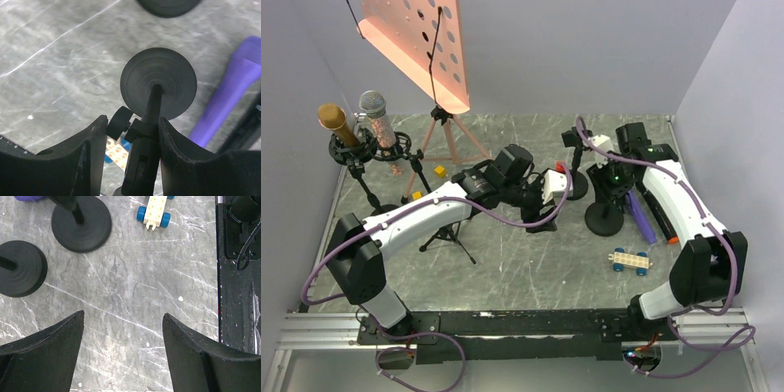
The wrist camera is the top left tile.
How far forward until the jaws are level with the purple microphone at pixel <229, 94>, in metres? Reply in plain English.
The forward distance from the fingertips along the gripper's axis to the purple microphone at pixel <229, 94> is 0.084 m.

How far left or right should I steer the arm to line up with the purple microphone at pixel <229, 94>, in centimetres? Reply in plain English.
I need to move sideways to line up with the purple microphone at pixel <229, 94>, and the move is 13.3 cm to the right.

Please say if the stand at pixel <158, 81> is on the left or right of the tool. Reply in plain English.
Relative to my fingers, the stand at pixel <158, 81> is on my right.

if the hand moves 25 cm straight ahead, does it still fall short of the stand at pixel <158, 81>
No

